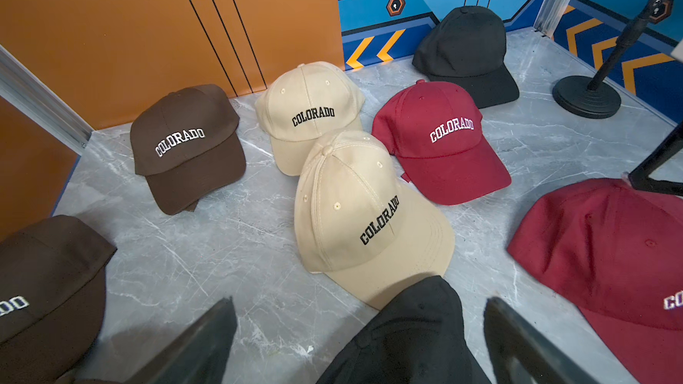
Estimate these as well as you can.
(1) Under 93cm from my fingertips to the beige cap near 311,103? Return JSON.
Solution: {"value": true}
